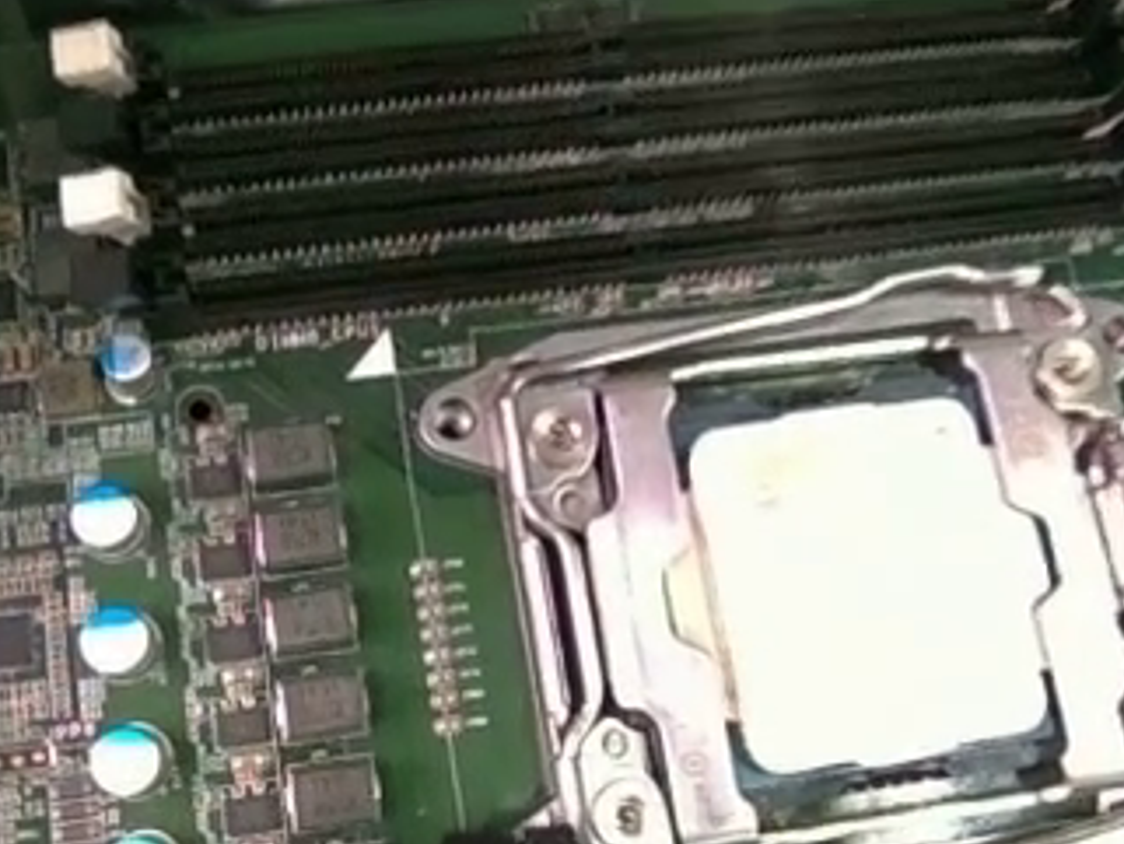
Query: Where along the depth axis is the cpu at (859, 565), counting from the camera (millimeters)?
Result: approx. 172 mm
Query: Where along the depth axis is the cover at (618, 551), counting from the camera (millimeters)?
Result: approx. 172 mm
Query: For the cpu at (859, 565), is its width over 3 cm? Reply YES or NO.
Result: YES
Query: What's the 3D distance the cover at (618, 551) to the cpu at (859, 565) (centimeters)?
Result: approx. 3.0 cm
